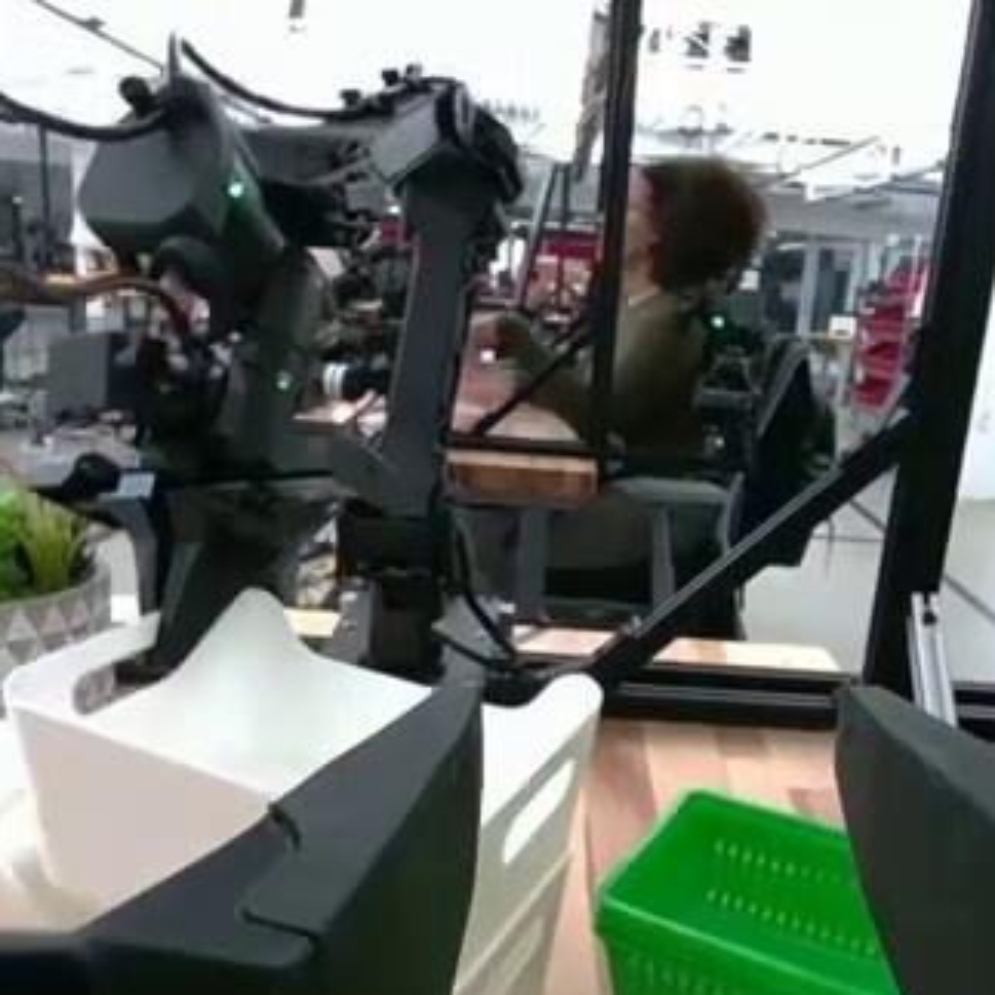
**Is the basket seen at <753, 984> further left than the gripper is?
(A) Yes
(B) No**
(B) No

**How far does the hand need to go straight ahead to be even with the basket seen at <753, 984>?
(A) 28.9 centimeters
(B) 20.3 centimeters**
(B) 20.3 centimeters

